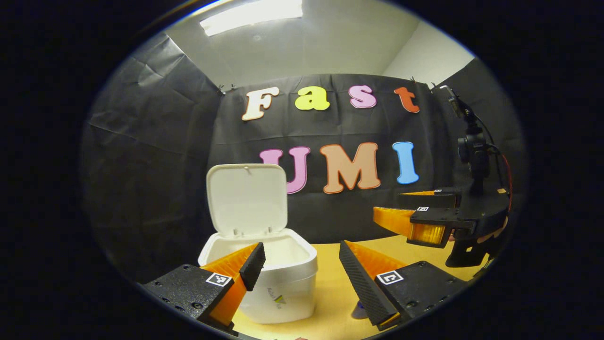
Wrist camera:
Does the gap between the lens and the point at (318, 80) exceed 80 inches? no
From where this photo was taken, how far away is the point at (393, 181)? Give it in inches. 30.2 inches
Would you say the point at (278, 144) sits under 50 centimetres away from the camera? no
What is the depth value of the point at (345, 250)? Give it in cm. 12.3 centimetres
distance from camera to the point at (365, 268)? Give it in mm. 81 millimetres
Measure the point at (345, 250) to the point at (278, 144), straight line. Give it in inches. 33.5 inches
